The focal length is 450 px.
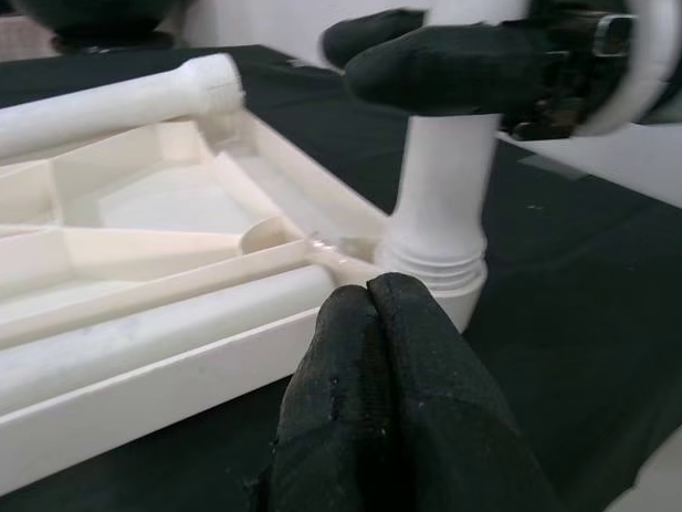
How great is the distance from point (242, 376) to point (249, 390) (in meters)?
0.013

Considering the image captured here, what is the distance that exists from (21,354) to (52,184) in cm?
20.9

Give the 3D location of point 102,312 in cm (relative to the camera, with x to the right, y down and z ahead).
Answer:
(-11.2, 2.6, 20.8)

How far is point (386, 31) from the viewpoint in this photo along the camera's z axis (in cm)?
18.4

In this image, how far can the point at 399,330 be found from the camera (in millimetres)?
73

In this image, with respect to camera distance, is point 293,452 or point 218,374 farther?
point 218,374

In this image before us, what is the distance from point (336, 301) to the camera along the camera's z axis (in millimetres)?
86

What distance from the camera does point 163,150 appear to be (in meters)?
0.408

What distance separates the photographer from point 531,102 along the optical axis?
16.8 cm

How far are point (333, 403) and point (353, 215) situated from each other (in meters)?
0.260

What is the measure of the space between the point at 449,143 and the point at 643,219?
30.1 cm

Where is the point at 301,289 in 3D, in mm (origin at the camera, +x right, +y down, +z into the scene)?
(-21, 18, 239)

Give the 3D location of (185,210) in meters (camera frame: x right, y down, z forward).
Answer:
(-0.124, -0.036, 0.356)

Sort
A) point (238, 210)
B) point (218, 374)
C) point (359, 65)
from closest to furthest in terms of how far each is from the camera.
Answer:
point (359, 65)
point (218, 374)
point (238, 210)

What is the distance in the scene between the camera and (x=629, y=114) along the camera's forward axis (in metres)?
0.175

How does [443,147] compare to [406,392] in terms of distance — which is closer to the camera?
[406,392]

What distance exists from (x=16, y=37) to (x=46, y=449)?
131.1 cm

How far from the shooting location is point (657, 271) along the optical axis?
0.333 m

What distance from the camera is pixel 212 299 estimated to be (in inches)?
8.72

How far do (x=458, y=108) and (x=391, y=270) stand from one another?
98 mm

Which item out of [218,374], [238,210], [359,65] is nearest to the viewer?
[359,65]

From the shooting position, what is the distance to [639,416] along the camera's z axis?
0.231m
